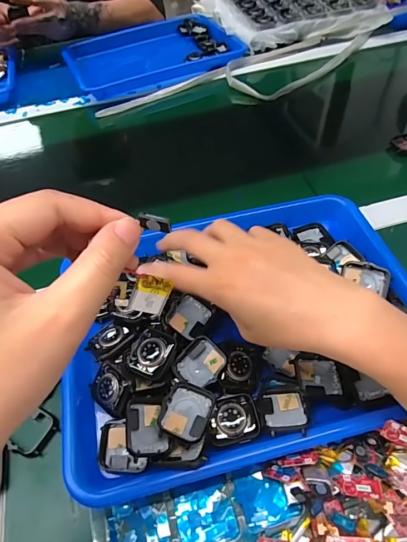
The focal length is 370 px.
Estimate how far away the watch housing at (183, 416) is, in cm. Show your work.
Edges: (196, 387), (176, 438)
Actual size ≈ 4.2 cm
Size in the image = √((196 - 176)² + (438 - 387)²) = 55 px
Distance = focal length · actual size / size in the image = 370 · 4.2 / 55 = 28.3 cm
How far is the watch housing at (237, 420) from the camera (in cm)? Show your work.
Edges: (235, 395), (235, 444)
Actual size ≈ 3.8 cm
Size in the image = 444 - 395 = 49 px
Distance = focal length · actual size / size in the image = 370 · 3.8 / 49 = 28.7 cm
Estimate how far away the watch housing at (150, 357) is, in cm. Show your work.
Edges: (162, 332), (140, 376)
Actual size ≈ 4.2 cm
Size in the image = √((162 - 140)² + (376 - 332)²) = 49 px
Distance = focal length · actual size / size in the image = 370 · 4.2 / 49 = 31.7 cm
